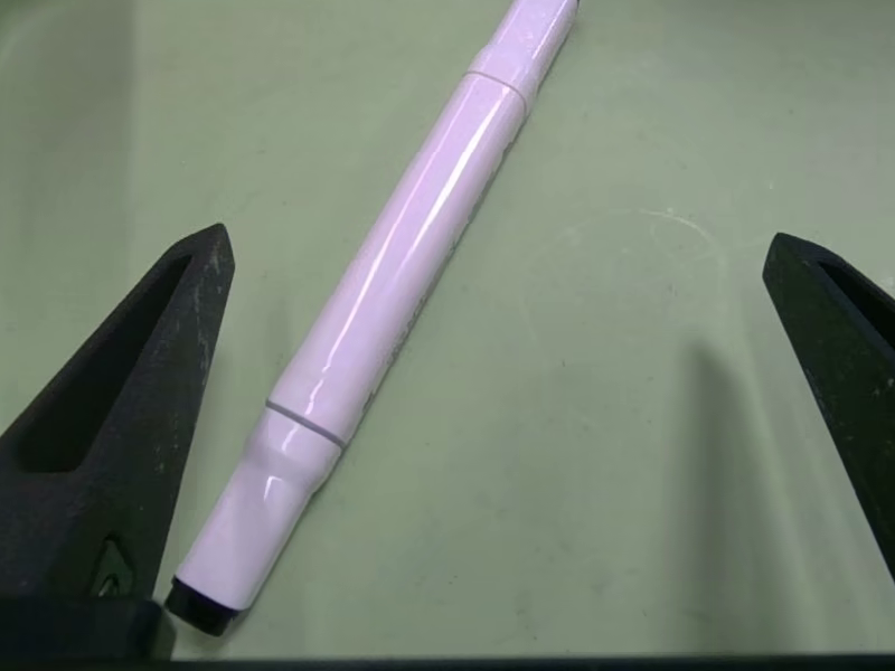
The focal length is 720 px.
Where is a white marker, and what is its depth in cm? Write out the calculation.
Position in the image: (326, 387)
Edges: (342, 276), (414, 317)
Span in pixels = sqrt((414 - 342)**2 + (317 - 276)**2) = 83 px
True span ~ 1.6 cm
Depth = focal length * true span / span in pixels = 720 * 1.6 / 83 = 13.9 cm
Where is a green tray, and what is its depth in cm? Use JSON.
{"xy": [853, 74], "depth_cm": 16.8}
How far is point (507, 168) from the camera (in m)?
0.162
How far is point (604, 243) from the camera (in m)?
0.154
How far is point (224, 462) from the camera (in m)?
0.140
